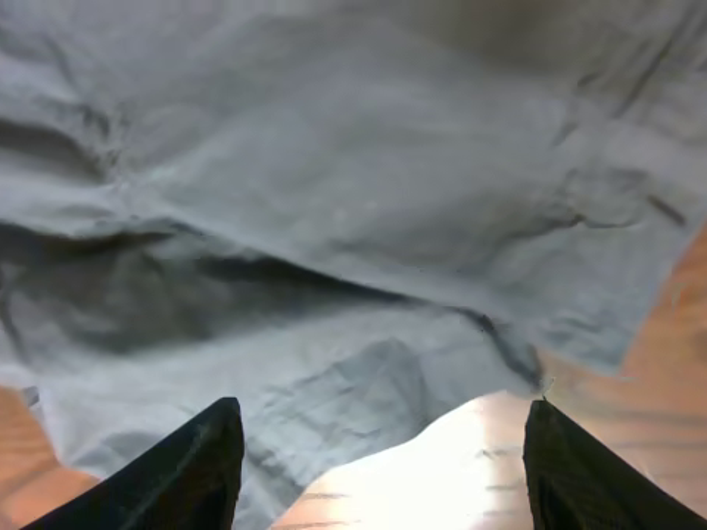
- range the spot at pixel (39, 354) to the grey cloth at (358, 192) (centimetres): 22.0
- range to the grey cloth at (358, 192) (centimetres): 25.8
- the spot at pixel (292, 277) camera range (centimetres): 27.4
- camera depth of the spot at pixel (687, 327) (centimetres): 23.2
- closer one (the spot at pixel (495, 25), the spot at pixel (39, 354)): spot at pixel (495, 25)
- nearer to lens (the spot at pixel (679, 208) / the spot at pixel (50, 192)): spot at pixel (679, 208)
